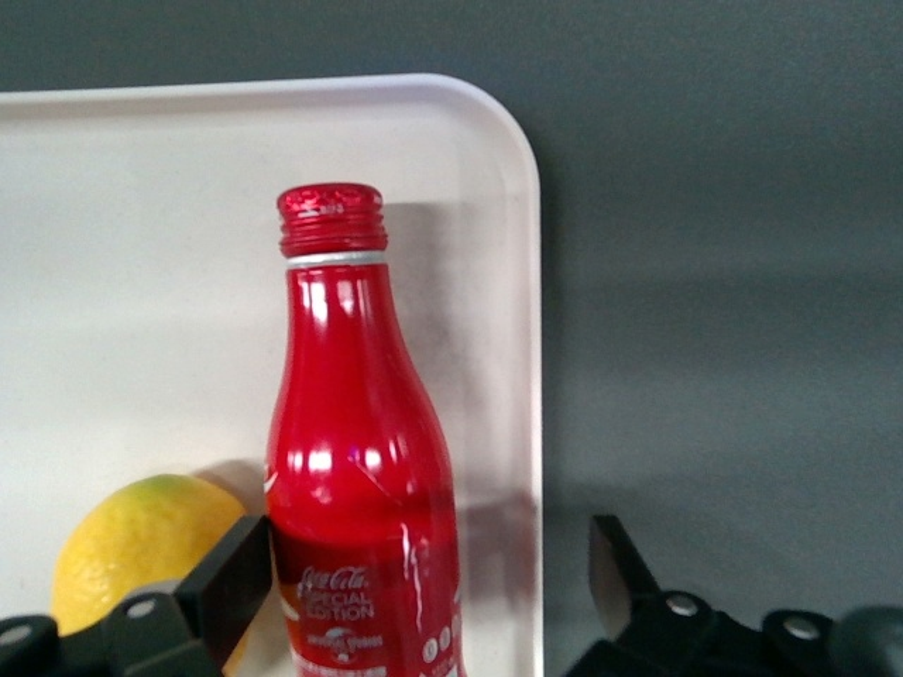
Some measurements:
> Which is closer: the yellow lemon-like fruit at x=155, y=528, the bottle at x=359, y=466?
In this photo, of the yellow lemon-like fruit at x=155, y=528 and the bottle at x=359, y=466, the one closer to the camera is the bottle.
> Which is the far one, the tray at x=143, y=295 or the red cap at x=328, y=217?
Of the tray at x=143, y=295 and the red cap at x=328, y=217, the one sitting further away is the tray.
